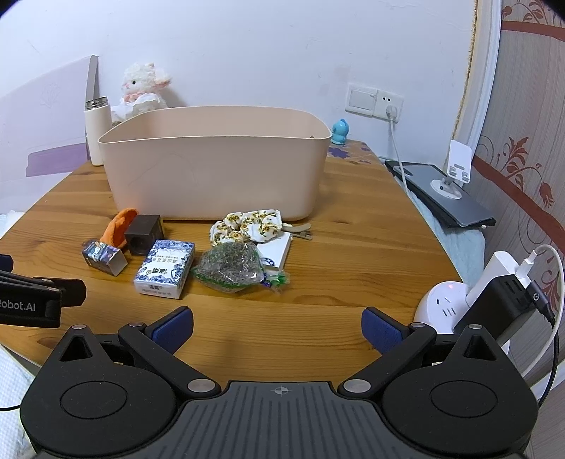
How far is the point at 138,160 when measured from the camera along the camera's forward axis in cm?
24.9

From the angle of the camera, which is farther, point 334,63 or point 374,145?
point 374,145

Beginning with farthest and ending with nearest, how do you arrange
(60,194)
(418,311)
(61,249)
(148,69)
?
(148,69)
(60,194)
(61,249)
(418,311)

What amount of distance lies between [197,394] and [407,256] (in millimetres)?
317

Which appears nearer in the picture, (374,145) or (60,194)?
(60,194)

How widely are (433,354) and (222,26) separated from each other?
0.790 m

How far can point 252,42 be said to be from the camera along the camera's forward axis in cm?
54.2

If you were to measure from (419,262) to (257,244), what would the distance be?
0.204 metres

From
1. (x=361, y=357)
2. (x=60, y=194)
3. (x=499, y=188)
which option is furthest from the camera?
(x=499, y=188)

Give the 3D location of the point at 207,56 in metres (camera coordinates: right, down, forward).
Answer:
(-0.201, -0.525, 0.562)

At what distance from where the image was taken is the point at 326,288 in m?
0.259

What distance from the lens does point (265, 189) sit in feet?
0.961

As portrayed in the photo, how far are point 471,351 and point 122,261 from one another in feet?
0.973

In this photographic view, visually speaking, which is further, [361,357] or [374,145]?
[374,145]

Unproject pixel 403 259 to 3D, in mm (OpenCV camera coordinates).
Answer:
(154, 14, 306)

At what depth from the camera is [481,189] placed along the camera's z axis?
0.631 meters

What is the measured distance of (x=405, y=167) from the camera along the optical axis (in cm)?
66.7

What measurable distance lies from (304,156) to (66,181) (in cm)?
50.2

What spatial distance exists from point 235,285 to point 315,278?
8.7 centimetres

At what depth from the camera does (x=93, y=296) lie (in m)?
0.217

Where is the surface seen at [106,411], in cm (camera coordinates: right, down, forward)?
(-3.9, 3.6, 4.1)

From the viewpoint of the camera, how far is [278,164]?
0.893ft

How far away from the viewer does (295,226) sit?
31.4 centimetres
